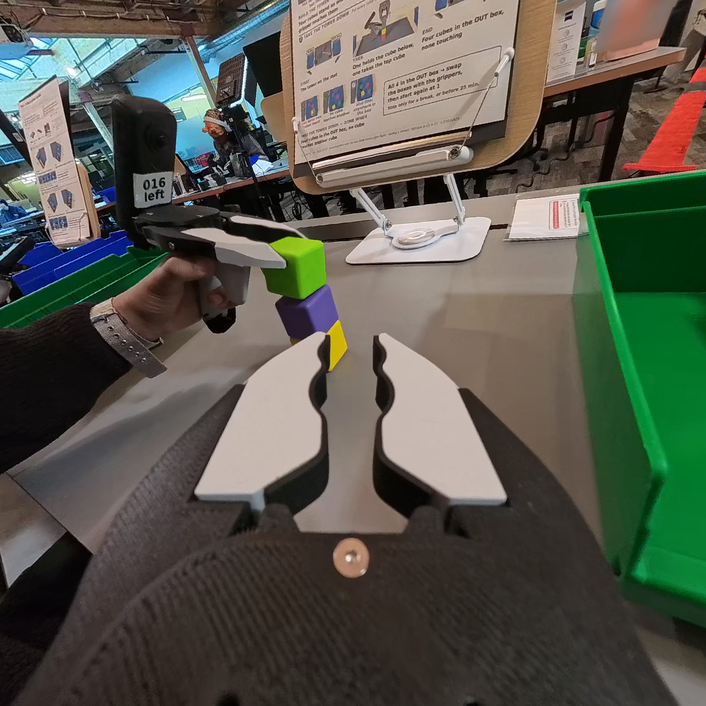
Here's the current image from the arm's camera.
How far into the scene is the point at (696,430), counting from the camera? Report lengths in millimetres. Just the number.
187
How far into the scene is the point at (441,52), counting from the camera? Report lengths in millimetres. Just the number.
320
How far into the scene is the point at (263,131), counting from the camera? Report lengths in millimetres. Just the number.
2174
How far into the scene is the point at (417,454), counting from the camera? Report lengths in millimetres. Just the number.
74
